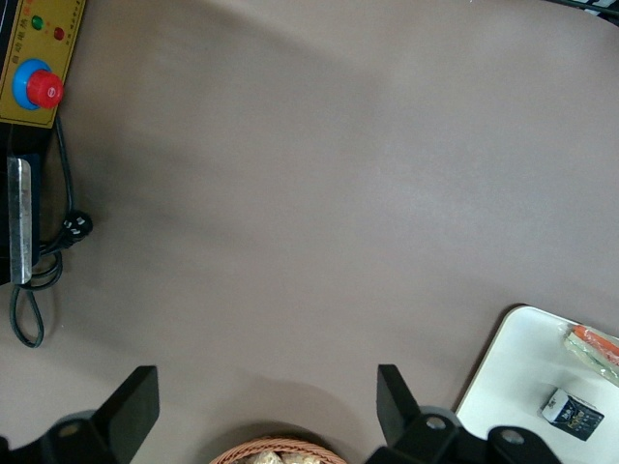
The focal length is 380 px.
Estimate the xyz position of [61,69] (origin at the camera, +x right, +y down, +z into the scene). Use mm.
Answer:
(-310, -208, 461)

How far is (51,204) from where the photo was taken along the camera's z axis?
1.691ft

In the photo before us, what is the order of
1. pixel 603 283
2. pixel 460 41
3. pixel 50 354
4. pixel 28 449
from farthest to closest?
pixel 50 354
pixel 603 283
pixel 460 41
pixel 28 449

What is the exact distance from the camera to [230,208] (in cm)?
50.9

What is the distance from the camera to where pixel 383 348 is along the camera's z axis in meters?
0.536

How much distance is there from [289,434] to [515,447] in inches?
21.40

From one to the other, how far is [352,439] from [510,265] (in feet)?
1.126

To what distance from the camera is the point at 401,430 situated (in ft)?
0.344

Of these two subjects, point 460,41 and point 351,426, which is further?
point 351,426

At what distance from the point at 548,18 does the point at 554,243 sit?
0.281 m

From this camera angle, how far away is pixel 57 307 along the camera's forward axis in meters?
0.547

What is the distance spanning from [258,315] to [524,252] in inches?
14.82

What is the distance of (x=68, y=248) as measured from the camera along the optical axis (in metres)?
0.523

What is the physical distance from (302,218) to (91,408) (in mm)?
472

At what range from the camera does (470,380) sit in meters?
0.540

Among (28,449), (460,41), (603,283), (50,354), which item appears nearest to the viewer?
(28,449)

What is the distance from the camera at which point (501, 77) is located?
47.0cm

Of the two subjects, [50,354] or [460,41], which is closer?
[460,41]

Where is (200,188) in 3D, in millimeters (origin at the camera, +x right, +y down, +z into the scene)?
(-150, -66, 505)

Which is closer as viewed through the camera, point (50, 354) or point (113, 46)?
point (113, 46)

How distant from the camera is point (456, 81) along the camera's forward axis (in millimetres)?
472

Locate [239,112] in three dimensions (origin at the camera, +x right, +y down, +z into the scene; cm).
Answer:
(-9.5, -16.2, 48.7)

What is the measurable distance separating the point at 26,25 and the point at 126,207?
0.222 meters
